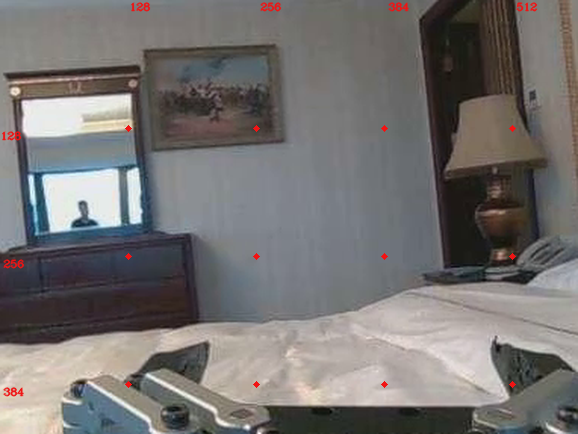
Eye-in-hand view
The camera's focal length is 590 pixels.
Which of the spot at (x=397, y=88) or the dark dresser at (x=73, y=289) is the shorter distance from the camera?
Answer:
the dark dresser at (x=73, y=289)
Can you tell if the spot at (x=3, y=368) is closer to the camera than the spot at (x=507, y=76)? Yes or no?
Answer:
yes
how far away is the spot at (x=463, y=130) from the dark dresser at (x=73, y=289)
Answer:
about 2.04 metres
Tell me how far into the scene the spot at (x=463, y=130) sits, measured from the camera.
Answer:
about 2.50 metres
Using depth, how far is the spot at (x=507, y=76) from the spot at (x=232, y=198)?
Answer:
about 1.73 metres
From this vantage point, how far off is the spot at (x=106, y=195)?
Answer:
about 3.49 metres
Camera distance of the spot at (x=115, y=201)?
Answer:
about 3.50 metres
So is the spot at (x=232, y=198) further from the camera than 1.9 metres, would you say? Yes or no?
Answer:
yes
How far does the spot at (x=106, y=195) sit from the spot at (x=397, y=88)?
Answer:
about 1.91 metres
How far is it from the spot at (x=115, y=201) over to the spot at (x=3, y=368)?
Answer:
about 2.25 metres
